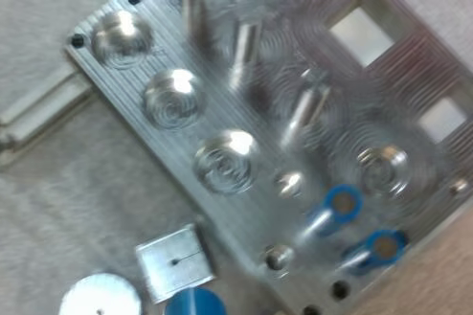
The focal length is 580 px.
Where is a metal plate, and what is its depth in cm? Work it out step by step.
Position in the image: (173, 262)
Endpoints: (144, 276), (203, 252)
Span in the image = √((203 - 144)² + (276 - 252)²) = 64 px
Actual span ≈ 4.1 cm
Distance from the camera = focal length × actual span / span in the image = 580 × 4.1 / 64 = 37.2 cm
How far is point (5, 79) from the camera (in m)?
0.43
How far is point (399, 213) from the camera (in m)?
0.35
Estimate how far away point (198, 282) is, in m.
0.37
